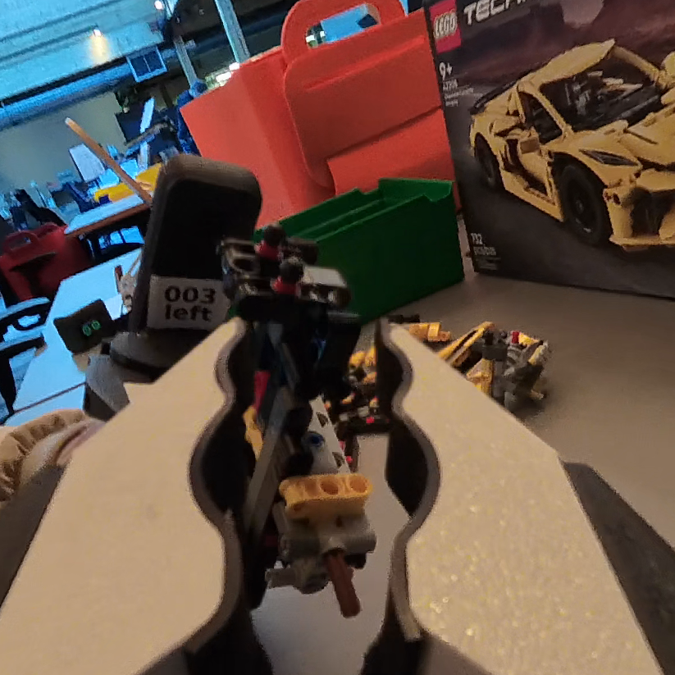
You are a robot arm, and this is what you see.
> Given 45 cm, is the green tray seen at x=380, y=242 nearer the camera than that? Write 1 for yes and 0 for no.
0
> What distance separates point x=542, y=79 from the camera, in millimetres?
540 mm
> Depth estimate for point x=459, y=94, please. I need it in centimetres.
63.2 cm
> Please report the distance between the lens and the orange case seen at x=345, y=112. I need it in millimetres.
852 mm
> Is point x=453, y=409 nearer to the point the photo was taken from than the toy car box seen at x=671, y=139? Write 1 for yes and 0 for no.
1
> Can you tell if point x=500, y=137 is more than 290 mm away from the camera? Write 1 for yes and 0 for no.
1
